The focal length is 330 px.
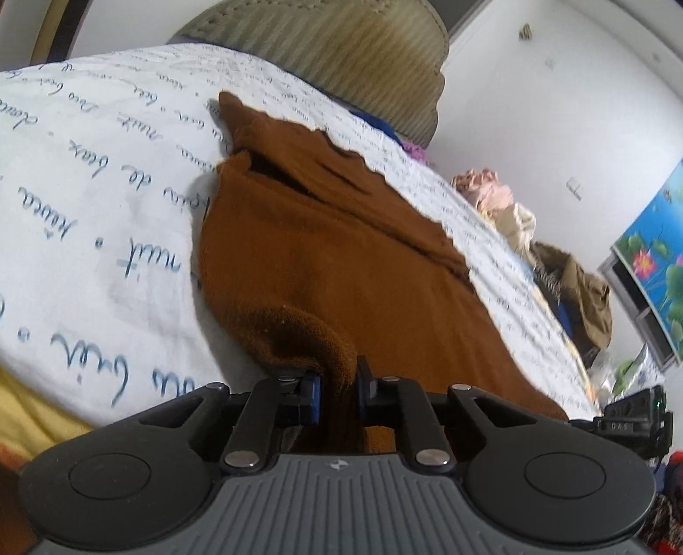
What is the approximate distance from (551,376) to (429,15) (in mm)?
1832

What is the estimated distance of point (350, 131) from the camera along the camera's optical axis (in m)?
0.733

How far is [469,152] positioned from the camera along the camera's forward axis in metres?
2.354

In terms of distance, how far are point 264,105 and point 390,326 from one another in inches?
15.18

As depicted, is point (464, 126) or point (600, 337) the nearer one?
point (600, 337)

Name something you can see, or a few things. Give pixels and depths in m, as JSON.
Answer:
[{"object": "ribbed olive cushion", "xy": [342, 52], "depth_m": 1.287}, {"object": "brown knitted garment", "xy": [342, 255], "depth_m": 0.264}, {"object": "white bedsheet", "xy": [81, 191], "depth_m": 0.136}]

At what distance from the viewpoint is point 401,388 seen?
94 millimetres

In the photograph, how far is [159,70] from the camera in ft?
0.958

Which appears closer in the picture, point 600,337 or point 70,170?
point 70,170

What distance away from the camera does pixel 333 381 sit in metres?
0.122

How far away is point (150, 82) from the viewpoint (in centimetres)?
25.9

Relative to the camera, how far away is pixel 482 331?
369 millimetres

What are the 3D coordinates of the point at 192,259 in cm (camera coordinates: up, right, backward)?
(1.0, -8.1, -16.5)

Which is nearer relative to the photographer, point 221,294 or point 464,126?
point 221,294

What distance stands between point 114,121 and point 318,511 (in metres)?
0.276

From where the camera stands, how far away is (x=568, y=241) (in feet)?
6.659

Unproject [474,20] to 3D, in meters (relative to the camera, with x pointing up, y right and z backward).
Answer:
(1.723, 0.896, -1.535)

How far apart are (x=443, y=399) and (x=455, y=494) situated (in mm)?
45
